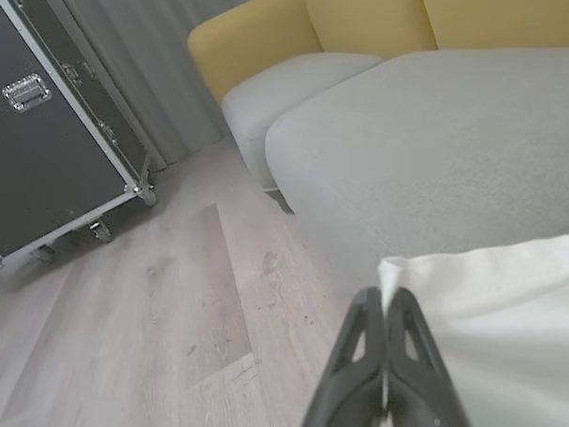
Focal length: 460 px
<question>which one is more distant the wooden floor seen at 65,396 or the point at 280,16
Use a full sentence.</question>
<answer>Checking the wooden floor seen at 65,396 against the point at 280,16, the farther from the camera turns out to be the point at 280,16.</answer>
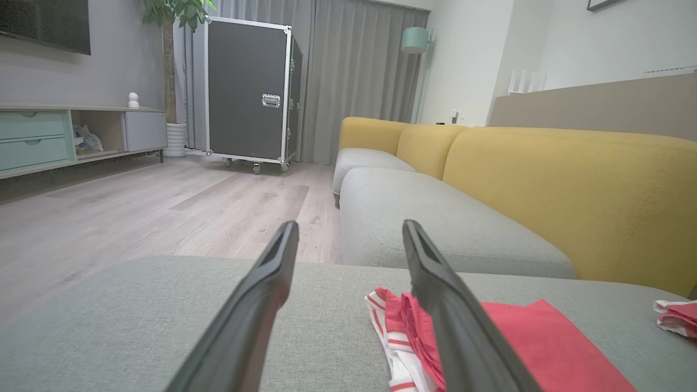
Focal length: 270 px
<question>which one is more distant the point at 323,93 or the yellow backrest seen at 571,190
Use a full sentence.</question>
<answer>Checking the point at 323,93 against the yellow backrest seen at 571,190, the farther from the camera turns out to be the point at 323,93.</answer>
